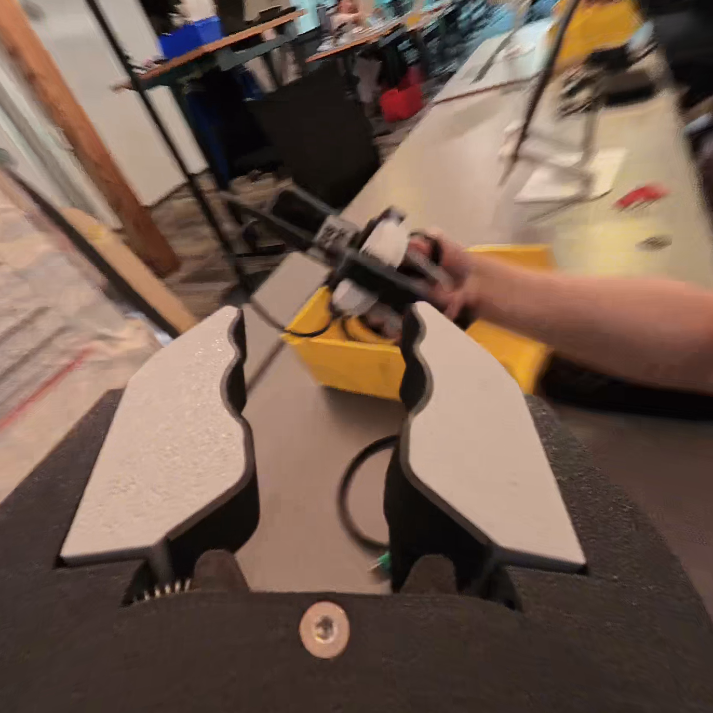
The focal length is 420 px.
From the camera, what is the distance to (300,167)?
1.465 m

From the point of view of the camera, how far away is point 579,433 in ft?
1.443

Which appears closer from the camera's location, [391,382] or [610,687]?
[610,687]

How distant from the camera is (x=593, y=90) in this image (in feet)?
4.162

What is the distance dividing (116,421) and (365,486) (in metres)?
0.405

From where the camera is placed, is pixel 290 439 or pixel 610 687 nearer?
pixel 610 687

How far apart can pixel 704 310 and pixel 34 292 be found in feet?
2.006

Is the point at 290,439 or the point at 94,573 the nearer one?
the point at 94,573

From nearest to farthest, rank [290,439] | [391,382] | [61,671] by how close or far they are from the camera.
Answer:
[61,671] → [391,382] → [290,439]

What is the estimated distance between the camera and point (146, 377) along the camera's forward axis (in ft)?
0.301

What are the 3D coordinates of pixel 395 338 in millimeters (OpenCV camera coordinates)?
(27, -14, 313)

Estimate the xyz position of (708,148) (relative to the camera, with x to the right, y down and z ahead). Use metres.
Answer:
(1.448, -0.869, 1.794)

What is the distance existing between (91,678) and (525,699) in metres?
0.046

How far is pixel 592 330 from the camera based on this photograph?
14.65 inches

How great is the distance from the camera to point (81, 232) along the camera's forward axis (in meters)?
0.440

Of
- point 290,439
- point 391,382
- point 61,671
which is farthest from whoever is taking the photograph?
point 290,439

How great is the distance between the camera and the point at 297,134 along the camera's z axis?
145.4cm

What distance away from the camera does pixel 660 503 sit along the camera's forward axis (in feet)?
1.222

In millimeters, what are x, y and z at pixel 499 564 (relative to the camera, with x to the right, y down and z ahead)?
(21, 30, 64)

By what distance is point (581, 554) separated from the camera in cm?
6.6

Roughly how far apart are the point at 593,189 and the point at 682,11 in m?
1.342

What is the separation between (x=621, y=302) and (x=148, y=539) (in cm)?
40.3

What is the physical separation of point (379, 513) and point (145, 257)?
10.456 ft
